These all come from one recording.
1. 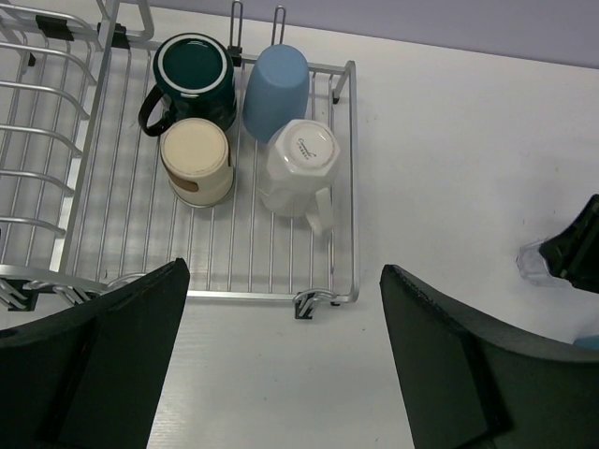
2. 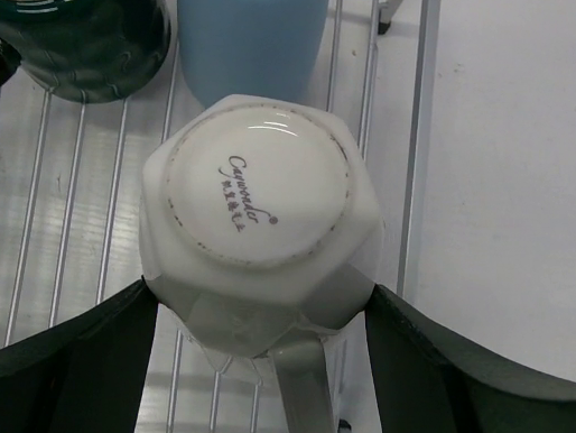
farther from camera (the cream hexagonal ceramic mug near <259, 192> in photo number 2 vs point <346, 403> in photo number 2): Point <346, 403> in photo number 2
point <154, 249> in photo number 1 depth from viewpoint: 45.3 cm
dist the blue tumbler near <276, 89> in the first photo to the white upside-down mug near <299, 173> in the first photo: 9.5 cm
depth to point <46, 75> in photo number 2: 21.8 cm
